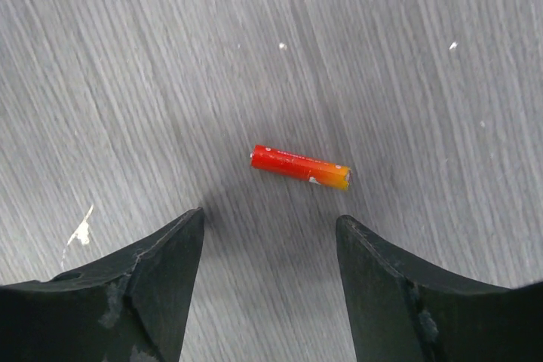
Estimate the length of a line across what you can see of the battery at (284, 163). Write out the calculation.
Real span ≈ 4.5 cm
Endpoints: (250, 155), (349, 179)
Span in the image = √((349 − 250)² + (179 − 155)²) = 102 px
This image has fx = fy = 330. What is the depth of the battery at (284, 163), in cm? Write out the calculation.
Depth = focal length × real span ÷ span in the image = 330 × 4.5 ÷ 102 = 14.6 cm
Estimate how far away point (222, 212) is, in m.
0.152
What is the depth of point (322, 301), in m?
0.159
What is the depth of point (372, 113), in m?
0.144
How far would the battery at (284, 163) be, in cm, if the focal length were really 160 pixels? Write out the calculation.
Depth = focal length × real span ÷ span in the image = 160 × 4.5 ÷ 102 = 7.1 cm
